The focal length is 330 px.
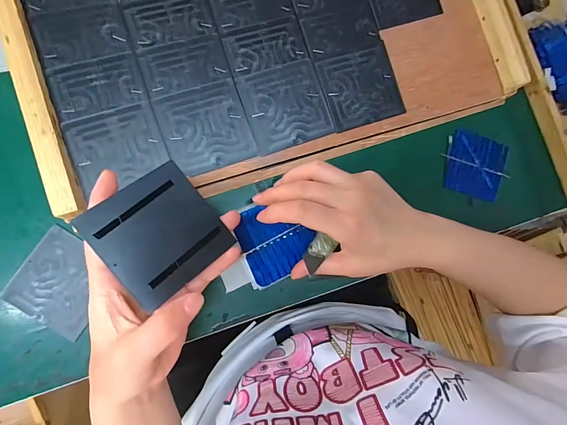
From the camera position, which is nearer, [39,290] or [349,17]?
[39,290]

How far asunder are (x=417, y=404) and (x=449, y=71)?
0.323 meters

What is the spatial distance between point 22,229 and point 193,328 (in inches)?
7.25

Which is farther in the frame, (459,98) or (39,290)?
(459,98)

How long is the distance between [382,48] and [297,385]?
343 mm

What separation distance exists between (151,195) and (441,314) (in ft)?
2.792

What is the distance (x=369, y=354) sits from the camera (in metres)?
0.301

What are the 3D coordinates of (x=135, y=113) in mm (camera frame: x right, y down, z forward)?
(-136, -91, 300)

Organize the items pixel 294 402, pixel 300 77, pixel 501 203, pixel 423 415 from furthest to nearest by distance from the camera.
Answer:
pixel 501 203 → pixel 300 77 → pixel 294 402 → pixel 423 415

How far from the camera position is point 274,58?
324 mm

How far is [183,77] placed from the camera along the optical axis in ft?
1.020

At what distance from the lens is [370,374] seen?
287 mm

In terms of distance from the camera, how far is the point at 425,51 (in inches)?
13.77

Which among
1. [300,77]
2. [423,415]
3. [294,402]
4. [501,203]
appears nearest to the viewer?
[423,415]

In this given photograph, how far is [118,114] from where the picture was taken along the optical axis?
29.7 centimetres

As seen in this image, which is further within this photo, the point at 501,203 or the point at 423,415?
the point at 501,203

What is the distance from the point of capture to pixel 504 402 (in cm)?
24.2

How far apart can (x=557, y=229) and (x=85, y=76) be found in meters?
0.943

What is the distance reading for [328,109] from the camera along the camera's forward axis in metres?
0.329

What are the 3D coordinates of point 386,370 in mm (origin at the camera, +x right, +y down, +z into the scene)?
(88, 136, 283)

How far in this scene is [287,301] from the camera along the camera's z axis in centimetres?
34.0

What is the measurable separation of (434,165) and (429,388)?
235mm

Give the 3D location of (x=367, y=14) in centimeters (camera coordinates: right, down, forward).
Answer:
(8.8, -20.7, 34.3)
